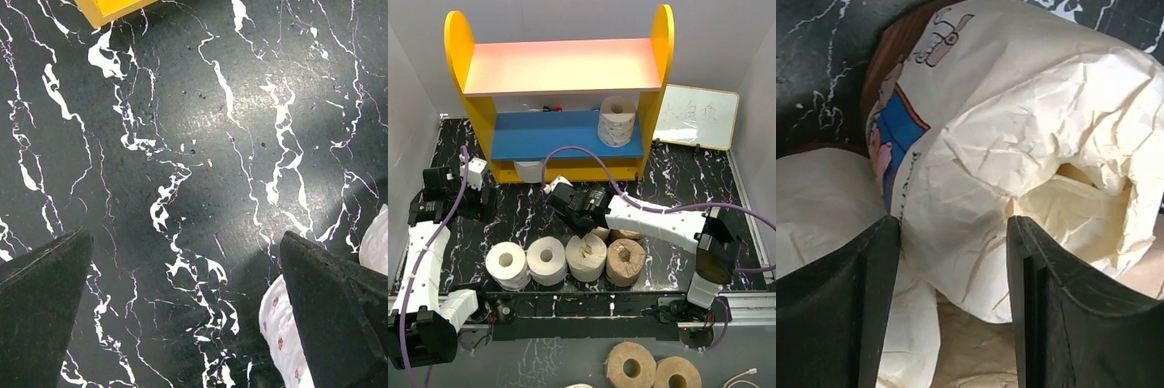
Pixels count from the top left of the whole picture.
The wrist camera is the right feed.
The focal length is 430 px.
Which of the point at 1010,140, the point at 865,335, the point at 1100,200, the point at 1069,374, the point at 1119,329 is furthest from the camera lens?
the point at 1100,200

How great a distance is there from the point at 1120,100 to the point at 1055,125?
22mm

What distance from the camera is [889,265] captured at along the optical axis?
13.8 cm

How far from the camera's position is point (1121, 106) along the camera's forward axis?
0.425 feet

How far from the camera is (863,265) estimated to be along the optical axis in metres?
0.10

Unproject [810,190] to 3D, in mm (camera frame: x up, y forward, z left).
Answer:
(1, 175, 66)

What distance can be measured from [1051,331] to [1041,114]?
0.07m

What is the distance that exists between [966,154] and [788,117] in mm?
144

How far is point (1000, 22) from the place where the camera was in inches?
5.76

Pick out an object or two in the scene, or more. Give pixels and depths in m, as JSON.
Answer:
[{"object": "cream wrapped roll", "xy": [1040, 118], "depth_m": 0.125}]

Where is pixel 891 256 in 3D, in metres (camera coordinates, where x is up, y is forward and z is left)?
(-0.021, 0.141, 0.026)

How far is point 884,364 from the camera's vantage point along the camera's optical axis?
0.566 ft

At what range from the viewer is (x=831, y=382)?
3.17 inches

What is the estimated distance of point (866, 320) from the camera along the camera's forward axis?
0.350ft

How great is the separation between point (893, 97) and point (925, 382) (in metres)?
0.12

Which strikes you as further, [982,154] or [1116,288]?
[982,154]

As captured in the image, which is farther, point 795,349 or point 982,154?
point 982,154

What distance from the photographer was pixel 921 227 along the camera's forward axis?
0.14 m
